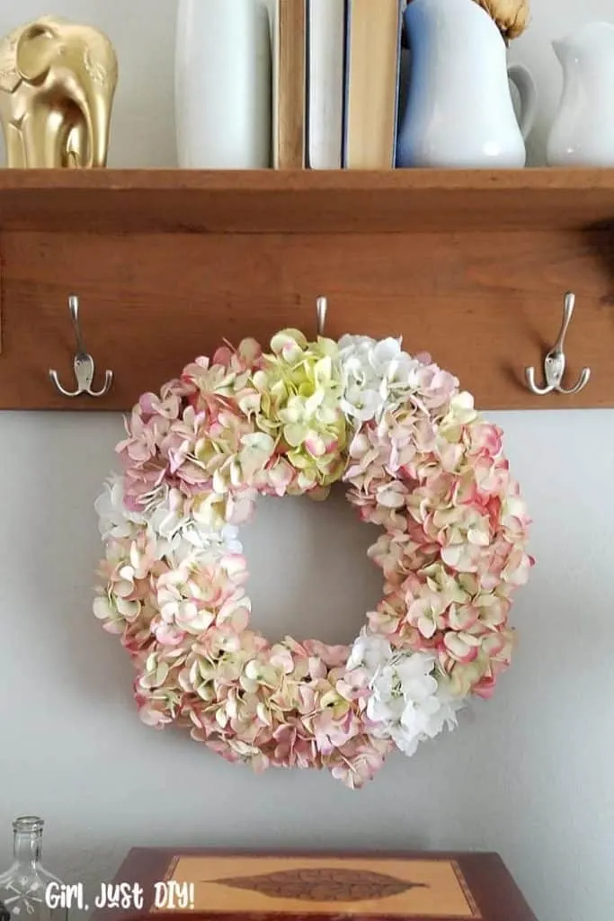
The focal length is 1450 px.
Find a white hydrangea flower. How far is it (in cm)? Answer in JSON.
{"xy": [163, 526], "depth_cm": 134.8}
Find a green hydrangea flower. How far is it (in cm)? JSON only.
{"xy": [305, 407], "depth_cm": 131.6}
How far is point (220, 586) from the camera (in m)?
1.364
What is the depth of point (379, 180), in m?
1.259
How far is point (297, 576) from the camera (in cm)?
145.7
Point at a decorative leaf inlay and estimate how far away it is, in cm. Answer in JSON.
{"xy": [322, 885], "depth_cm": 126.1}
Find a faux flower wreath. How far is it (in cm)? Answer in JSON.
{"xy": [301, 455], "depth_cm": 133.8}
